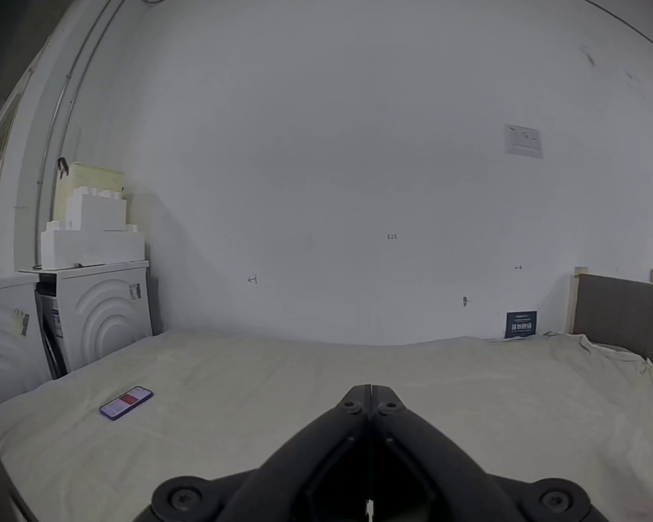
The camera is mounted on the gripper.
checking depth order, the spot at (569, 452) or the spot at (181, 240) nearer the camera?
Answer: The spot at (569, 452)
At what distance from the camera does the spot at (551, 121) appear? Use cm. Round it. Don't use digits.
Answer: Ninety-seven centimetres
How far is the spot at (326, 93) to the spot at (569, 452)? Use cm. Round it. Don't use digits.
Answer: One hundred fifty-seven centimetres
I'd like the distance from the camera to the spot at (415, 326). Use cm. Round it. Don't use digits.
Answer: One hundred fourteen centimetres
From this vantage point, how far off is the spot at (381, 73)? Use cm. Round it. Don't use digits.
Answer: One hundred twelve centimetres
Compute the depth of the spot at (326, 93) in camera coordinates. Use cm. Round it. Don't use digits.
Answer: One hundred seventeen centimetres
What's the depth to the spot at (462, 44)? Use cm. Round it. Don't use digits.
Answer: One hundred three centimetres
